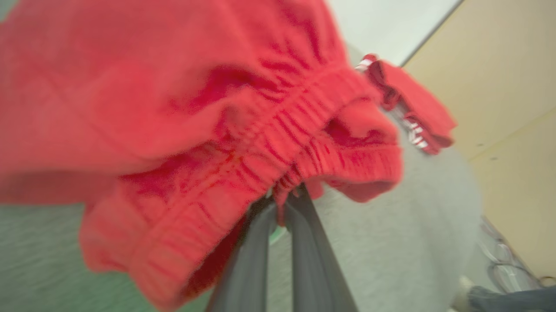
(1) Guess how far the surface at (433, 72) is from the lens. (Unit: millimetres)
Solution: 1016mm
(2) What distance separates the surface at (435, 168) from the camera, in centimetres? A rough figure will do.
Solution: 29cm
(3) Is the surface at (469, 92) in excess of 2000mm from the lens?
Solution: Nope
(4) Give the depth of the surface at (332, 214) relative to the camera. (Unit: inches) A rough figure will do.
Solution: 6in
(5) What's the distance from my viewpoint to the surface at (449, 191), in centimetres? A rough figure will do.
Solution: 28cm
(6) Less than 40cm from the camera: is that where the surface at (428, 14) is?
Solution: Nope
